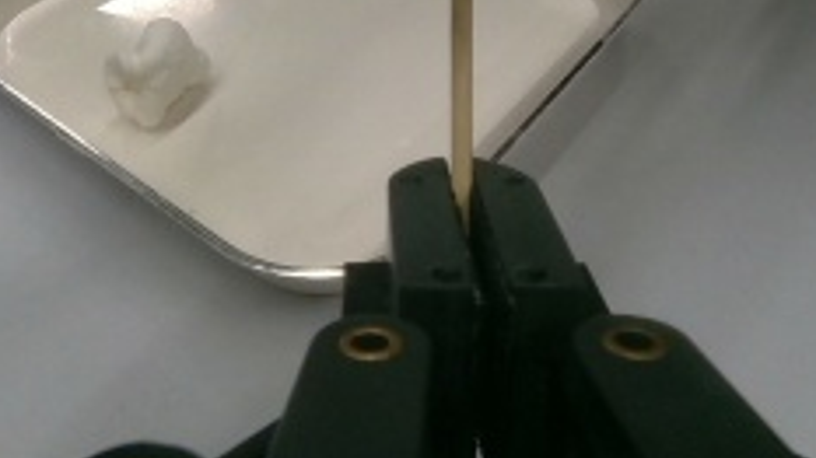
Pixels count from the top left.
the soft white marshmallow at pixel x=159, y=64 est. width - 23 millimetres
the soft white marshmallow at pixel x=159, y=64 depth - 181 millimetres
